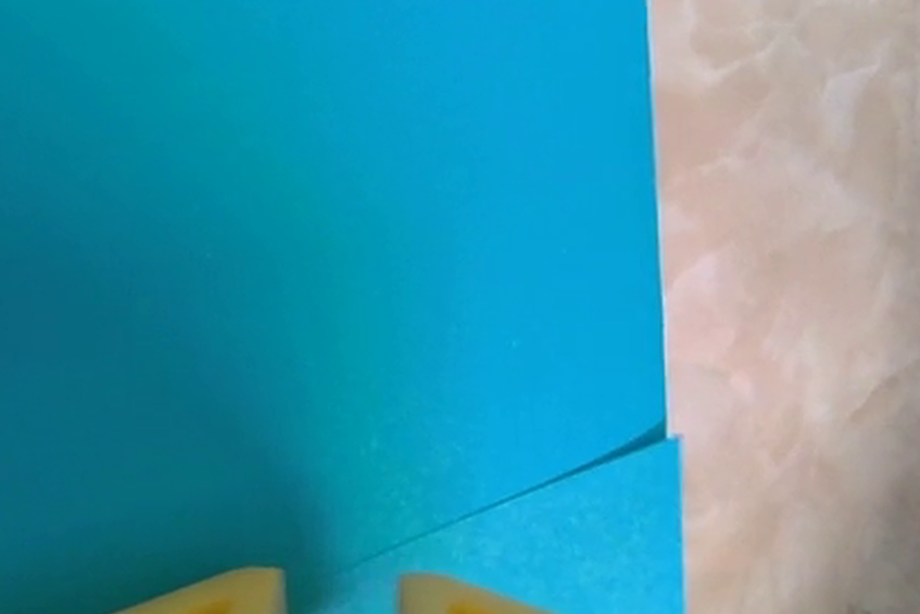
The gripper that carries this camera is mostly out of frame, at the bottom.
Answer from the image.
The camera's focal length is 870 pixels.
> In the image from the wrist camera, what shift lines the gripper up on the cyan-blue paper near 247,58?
Left 1.0 centimetres; up 5.5 centimetres
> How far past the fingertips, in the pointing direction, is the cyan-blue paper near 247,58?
Approximately 2.1 centimetres
